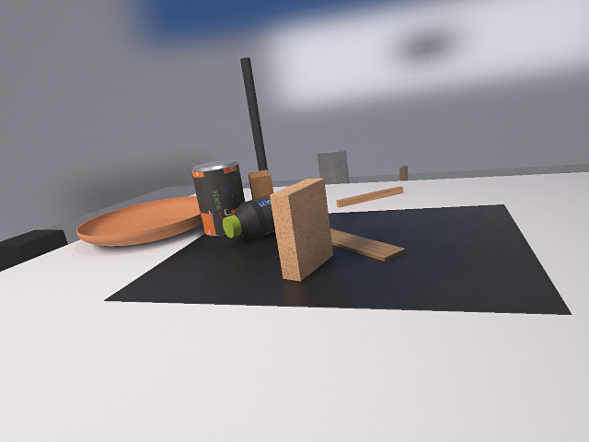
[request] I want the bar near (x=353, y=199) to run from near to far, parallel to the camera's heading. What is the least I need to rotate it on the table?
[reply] ~74°.
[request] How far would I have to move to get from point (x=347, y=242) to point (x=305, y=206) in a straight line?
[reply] ~10.9 cm.
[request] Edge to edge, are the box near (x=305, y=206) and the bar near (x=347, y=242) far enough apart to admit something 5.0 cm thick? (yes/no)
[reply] No.
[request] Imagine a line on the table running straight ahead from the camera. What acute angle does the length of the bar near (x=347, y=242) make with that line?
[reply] ~32°.
